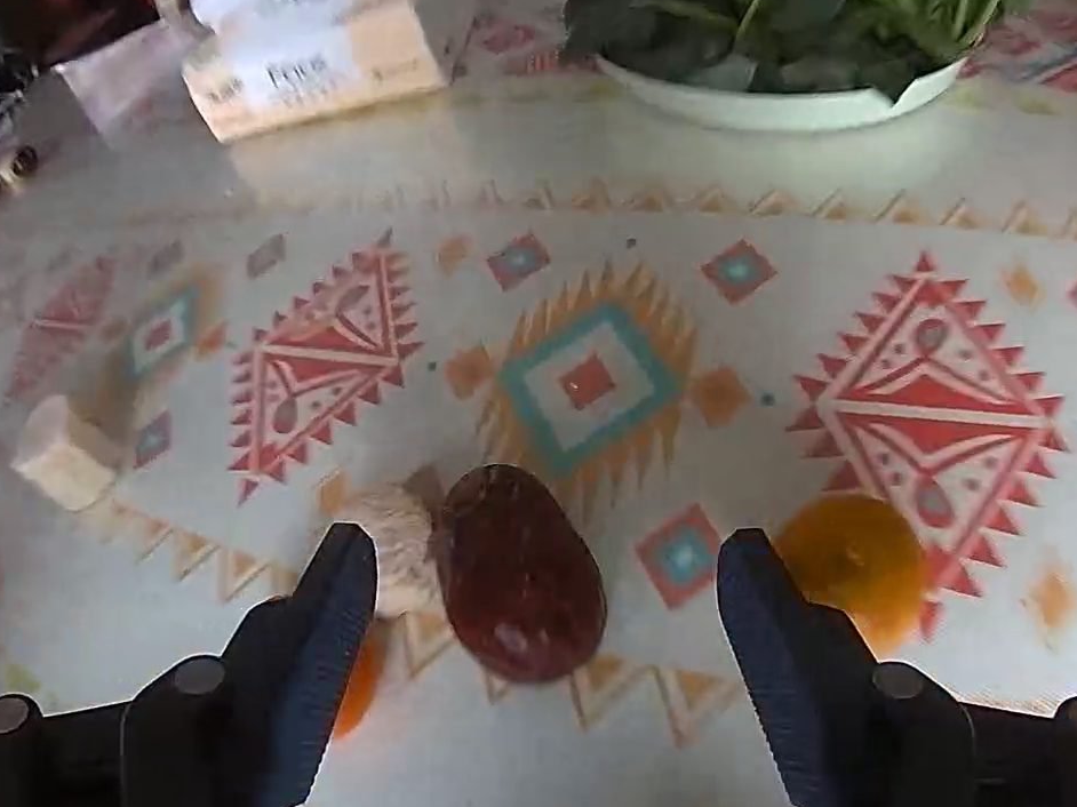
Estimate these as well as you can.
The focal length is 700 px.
Query: What's the straight distance from the dark brown oval fruit located at 525,591 over to the tissue box located at 252,80? Roughly is fine.
Result: 29 centimeters
Query: Does a 2 centimeters opening suffice to grasp the dark brown oval fruit located at 525,591 across its width?
Result: no
Query: Along the viewing direction, how far away is the dark brown oval fruit located at 525,591? Roughly is fine.
Result: 13 centimeters
